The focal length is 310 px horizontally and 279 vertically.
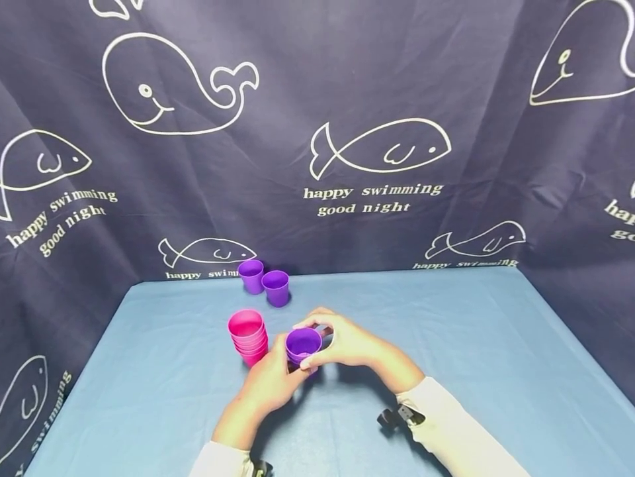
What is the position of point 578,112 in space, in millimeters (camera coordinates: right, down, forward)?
(444, -239, 565)

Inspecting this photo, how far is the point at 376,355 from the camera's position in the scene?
49.0 cm

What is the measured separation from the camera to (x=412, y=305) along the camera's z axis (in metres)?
0.723

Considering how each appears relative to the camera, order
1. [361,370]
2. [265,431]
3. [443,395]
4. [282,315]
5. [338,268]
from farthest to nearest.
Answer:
[338,268], [282,315], [361,370], [265,431], [443,395]

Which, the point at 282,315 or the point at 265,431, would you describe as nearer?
the point at 265,431

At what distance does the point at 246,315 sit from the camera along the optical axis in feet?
1.733

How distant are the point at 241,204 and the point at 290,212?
0.099 metres

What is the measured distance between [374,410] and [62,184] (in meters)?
0.748

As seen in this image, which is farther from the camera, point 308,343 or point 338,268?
point 338,268

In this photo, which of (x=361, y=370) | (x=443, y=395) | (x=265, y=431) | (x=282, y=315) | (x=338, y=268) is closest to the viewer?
(x=443, y=395)

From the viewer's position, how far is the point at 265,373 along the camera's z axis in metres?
0.474

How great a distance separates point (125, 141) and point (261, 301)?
46.6cm

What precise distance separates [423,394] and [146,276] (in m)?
0.696

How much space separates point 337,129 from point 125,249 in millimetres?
578

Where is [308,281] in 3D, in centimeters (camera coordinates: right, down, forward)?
(-2.3, 12.3, 79.7)

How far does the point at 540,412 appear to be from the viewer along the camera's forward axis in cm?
54.1

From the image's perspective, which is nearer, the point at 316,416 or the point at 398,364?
the point at 398,364

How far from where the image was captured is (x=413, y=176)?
57.5 centimetres

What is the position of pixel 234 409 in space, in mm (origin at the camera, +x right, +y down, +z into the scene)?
(-118, 268, 433)

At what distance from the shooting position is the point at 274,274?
27.30 inches

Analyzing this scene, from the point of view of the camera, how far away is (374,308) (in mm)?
723

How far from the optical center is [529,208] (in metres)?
0.695

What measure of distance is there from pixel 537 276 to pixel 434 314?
0.269 meters
